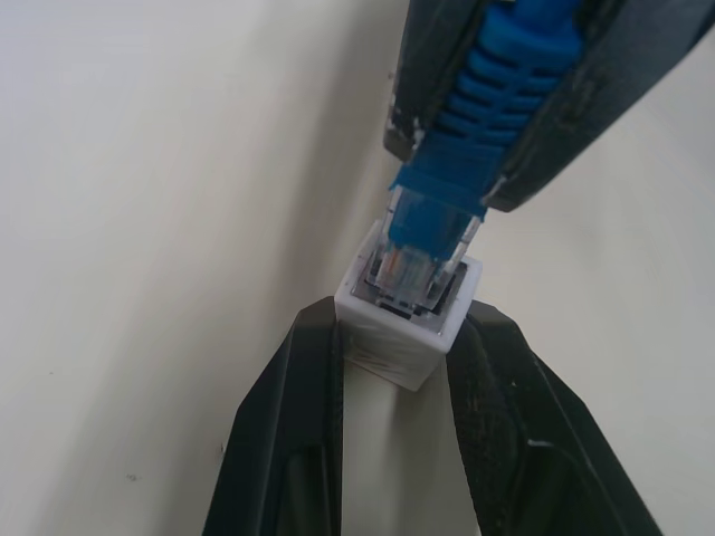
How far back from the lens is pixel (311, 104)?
approx. 13.5 centimeters

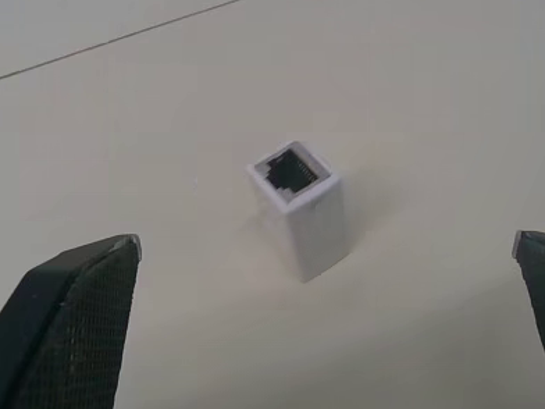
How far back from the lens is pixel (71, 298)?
approx. 7.3 centimeters

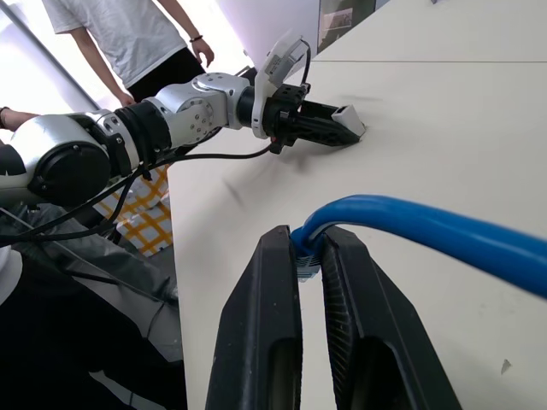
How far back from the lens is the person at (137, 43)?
approx. 108.8 centimeters

